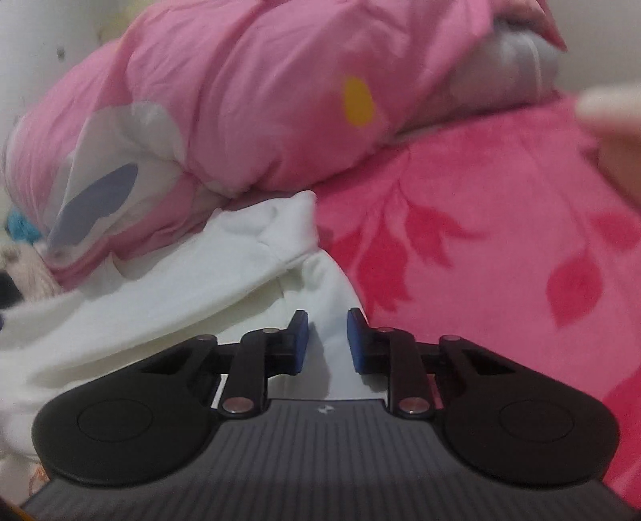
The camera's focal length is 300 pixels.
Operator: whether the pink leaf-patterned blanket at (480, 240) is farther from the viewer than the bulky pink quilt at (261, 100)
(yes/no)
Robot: No.
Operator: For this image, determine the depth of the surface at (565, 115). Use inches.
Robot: Approx. 11.0 inches.
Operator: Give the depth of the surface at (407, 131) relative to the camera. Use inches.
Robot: Approx. 13.8 inches.
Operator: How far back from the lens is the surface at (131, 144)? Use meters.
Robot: Approx. 0.236 meters.
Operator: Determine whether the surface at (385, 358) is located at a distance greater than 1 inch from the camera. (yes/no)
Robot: Yes.
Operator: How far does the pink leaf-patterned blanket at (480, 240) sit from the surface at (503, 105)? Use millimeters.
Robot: Approx. 279 millimeters.
